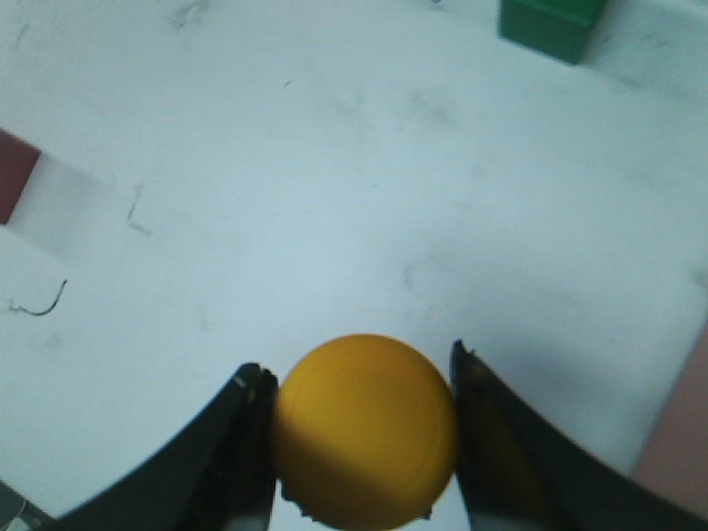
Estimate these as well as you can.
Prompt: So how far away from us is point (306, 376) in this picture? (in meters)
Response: 0.101 m

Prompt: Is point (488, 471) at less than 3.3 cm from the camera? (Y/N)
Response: N

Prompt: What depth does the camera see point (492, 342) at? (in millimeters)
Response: 314 mm

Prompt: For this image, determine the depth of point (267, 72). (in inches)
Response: 13.8 in

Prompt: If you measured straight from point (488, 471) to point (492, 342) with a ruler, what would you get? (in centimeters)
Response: 25.1 cm

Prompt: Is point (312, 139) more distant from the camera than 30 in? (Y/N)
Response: N

